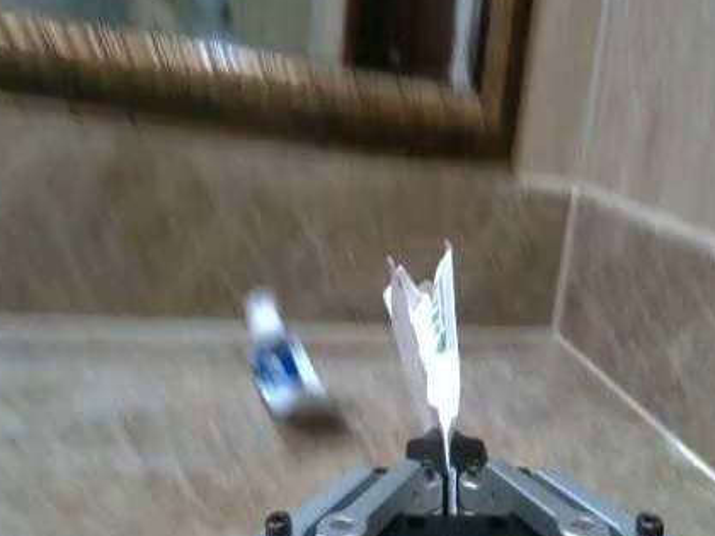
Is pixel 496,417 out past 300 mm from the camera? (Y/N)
Y
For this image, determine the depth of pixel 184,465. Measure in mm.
345 mm
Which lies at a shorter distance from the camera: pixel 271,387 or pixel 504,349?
pixel 271,387
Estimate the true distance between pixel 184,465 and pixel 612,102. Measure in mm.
454 mm
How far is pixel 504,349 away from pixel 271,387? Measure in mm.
238 mm
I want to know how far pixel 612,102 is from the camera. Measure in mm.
528 mm
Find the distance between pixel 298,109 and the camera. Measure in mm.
477 mm
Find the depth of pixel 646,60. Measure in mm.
486 mm
